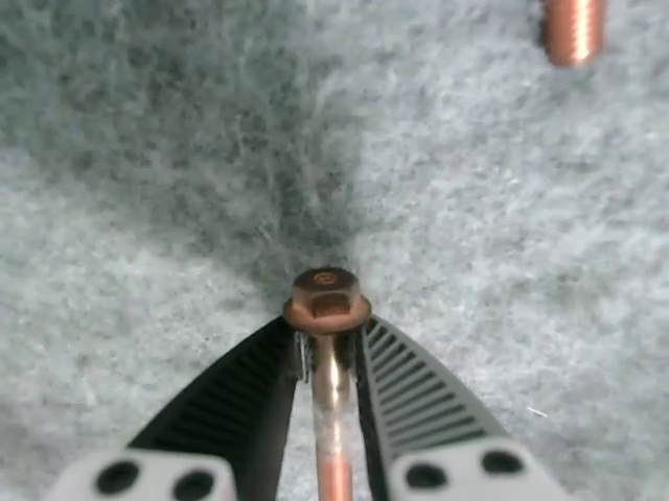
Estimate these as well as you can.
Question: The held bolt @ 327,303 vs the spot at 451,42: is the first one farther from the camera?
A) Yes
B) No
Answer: A

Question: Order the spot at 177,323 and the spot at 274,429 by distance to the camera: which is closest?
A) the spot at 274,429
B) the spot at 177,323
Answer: A

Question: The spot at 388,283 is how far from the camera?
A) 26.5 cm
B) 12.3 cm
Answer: B

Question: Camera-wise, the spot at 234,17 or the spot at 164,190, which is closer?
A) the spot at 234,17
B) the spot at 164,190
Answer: A

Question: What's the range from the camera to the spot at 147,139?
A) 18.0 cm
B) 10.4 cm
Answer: B

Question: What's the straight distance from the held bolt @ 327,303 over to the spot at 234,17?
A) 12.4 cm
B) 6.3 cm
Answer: B

